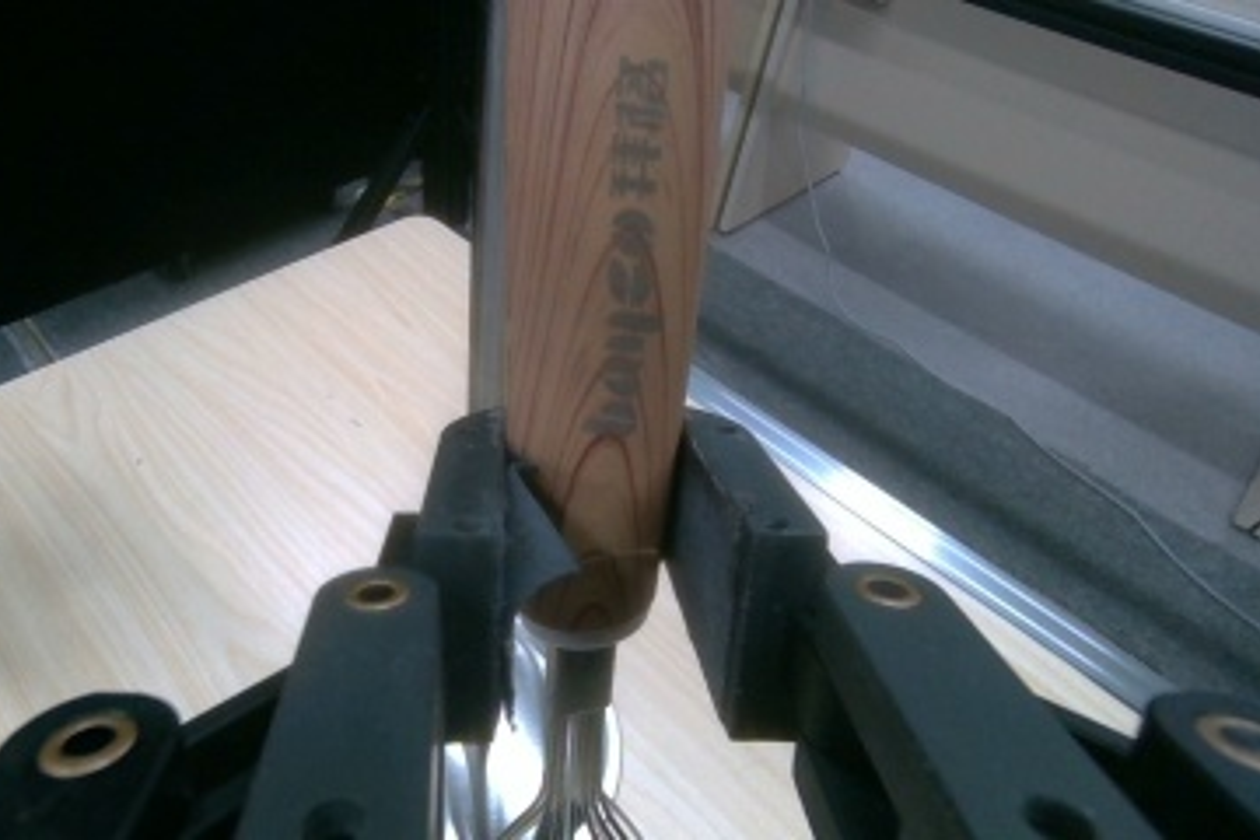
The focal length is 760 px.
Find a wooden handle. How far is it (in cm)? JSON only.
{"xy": [610, 61], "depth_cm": 7.9}
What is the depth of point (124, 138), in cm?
115.0
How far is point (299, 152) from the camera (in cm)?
142.4
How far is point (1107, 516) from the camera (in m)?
1.398
